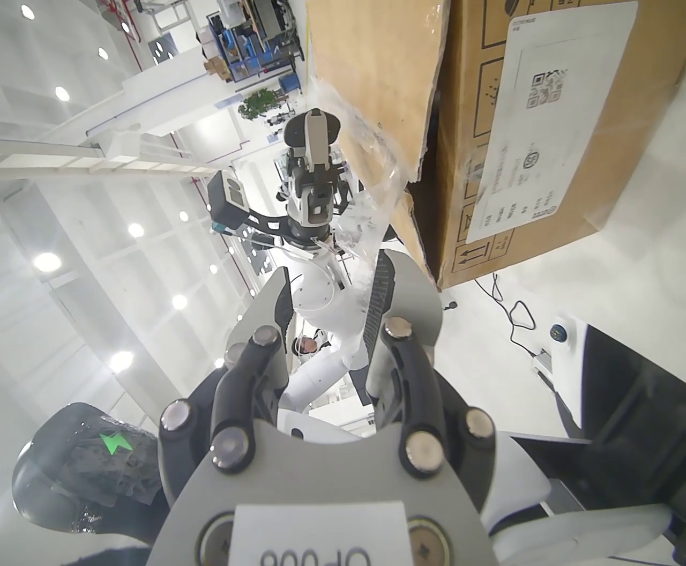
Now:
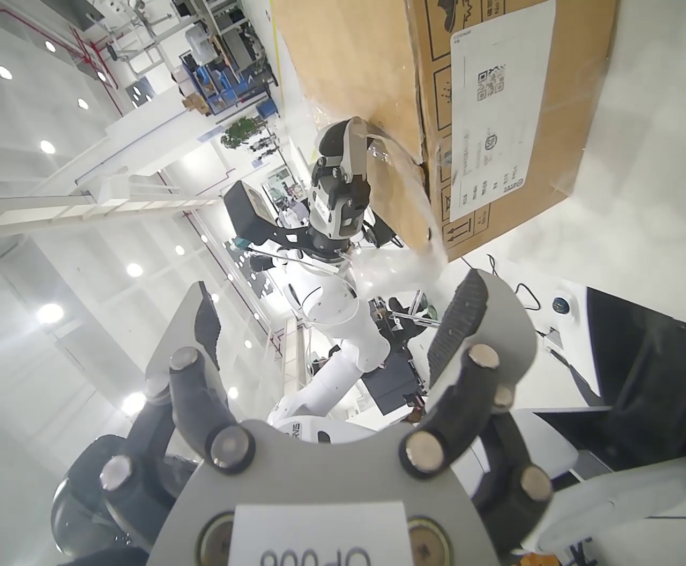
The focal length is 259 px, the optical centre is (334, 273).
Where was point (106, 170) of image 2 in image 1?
[118, 125]
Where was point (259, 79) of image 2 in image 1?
[285, 51]
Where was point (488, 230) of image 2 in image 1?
[505, 256]
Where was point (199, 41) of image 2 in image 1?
[229, 3]
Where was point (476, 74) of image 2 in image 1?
[531, 75]
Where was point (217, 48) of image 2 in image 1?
[247, 13]
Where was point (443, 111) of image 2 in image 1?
[483, 114]
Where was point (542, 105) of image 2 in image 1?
[597, 126]
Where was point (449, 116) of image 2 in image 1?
[489, 121]
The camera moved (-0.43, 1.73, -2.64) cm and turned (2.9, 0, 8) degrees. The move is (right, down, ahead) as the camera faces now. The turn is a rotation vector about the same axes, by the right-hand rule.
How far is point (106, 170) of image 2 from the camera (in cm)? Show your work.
In image 1: (118, 125)
Lens distortion: too large to triangulate
Depth ~ 510.1 cm
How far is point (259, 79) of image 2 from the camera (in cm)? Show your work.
In image 1: (285, 51)
Lens distortion: too large to triangulate
Depth ~ 471.8 cm
